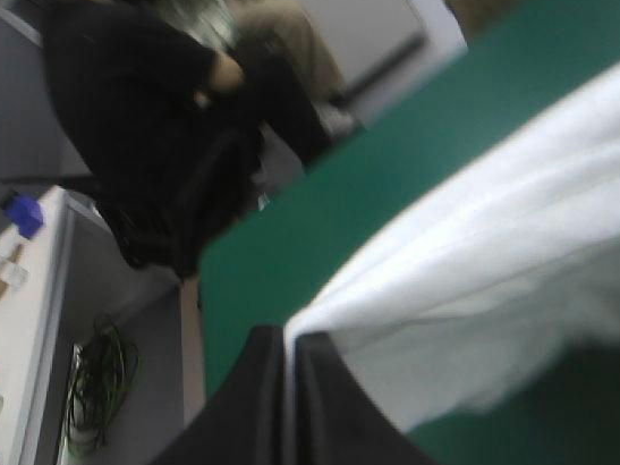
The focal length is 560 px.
1. At what distance from the camera does the surface at column 340, row 444 appear?
0.08 m, roughly.
2. Tell me how far into the scene the surface at column 535, row 430 sits, measured from the camera.
Looks like 0.44 m.
3. Checking: how far is the surface at column 108, row 406 from my camera right now?
Looks like 2.22 m.
4. Please tell me the depth of the surface at column 184, row 352 as seen from the camera.
Its depth is about 2.14 m.
5. By what amount is the surface at column 365, row 18 deeper than the surface at column 213, row 226?
Roughly 0.37 m farther from the camera.
